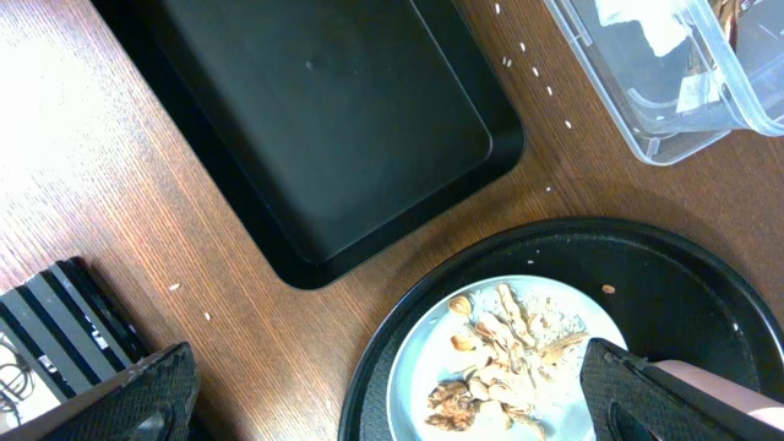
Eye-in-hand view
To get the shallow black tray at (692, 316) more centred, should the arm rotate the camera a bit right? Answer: yes
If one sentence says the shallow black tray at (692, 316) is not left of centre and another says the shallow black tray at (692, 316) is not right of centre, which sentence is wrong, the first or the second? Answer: the second
